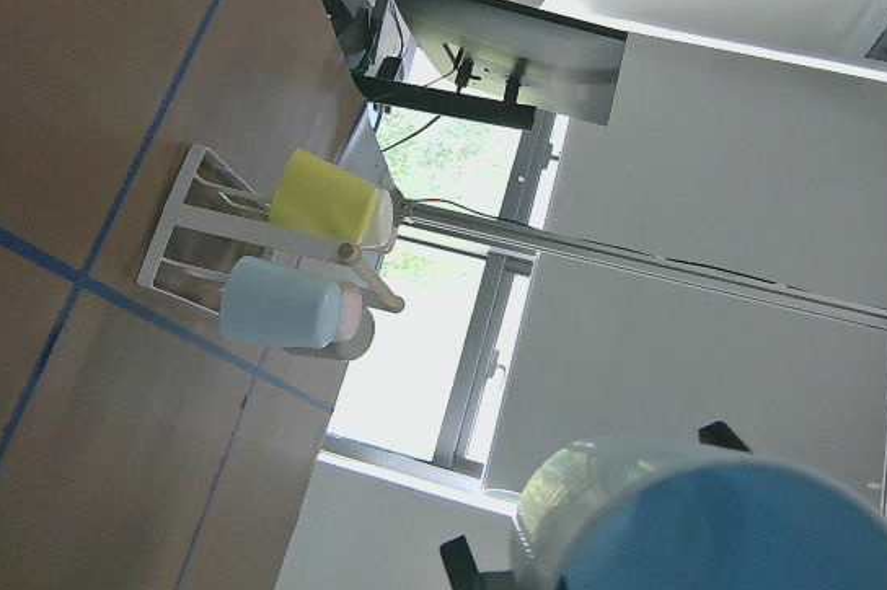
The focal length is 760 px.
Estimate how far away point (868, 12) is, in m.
2.329
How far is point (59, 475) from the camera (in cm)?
59.5
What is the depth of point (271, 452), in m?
1.051
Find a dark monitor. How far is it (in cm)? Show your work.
Location: (548, 61)
Endpoints: (409, 25), (615, 81)
Apparent span = √((615 - 409)² + (81 - 25)²) = 213 px
Physical span ≈ 31.1 cm
Depth = focal length · physical span / apparent span = 760 · 31.1 / 213 = 111.0 cm
